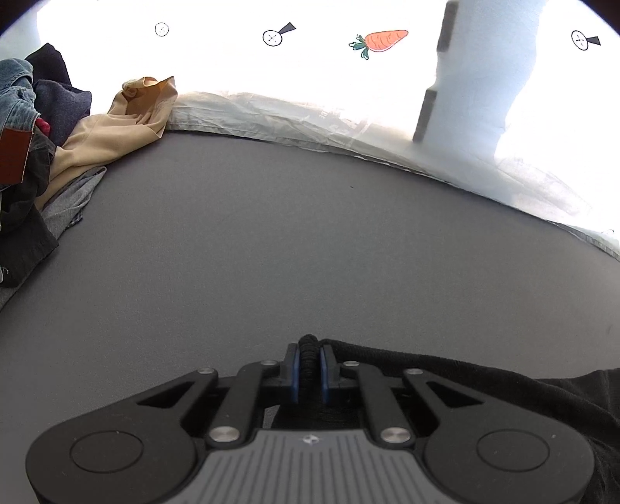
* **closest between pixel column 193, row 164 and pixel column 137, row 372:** Pixel column 137, row 372
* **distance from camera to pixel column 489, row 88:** 9.6 in
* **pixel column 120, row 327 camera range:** 8.2 in
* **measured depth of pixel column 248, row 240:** 10.7 in
